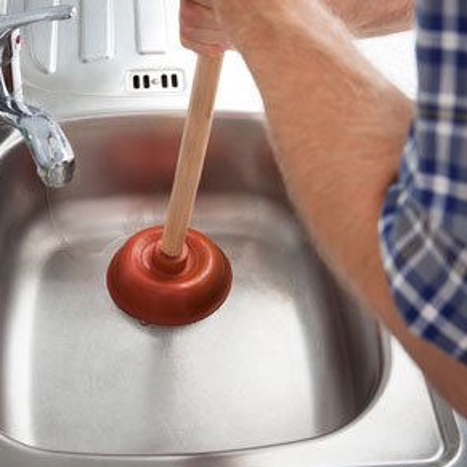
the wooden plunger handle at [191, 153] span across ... 2.2 cm
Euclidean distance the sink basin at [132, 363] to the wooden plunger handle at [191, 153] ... 21.1 cm
